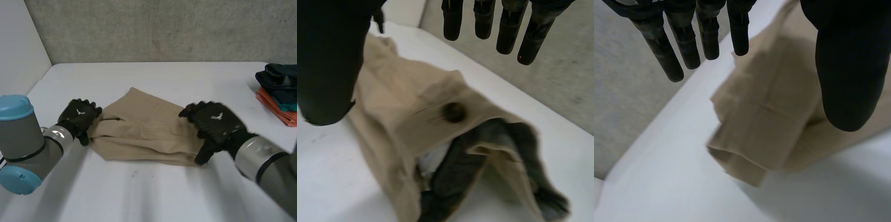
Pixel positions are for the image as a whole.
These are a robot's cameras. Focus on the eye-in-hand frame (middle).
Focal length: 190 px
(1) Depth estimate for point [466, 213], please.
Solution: About 22.9 centimetres
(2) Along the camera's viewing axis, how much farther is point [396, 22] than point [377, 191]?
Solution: About 65.0 centimetres
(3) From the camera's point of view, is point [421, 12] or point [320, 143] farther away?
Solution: Point [421, 12]
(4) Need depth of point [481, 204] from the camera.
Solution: About 24.7 centimetres
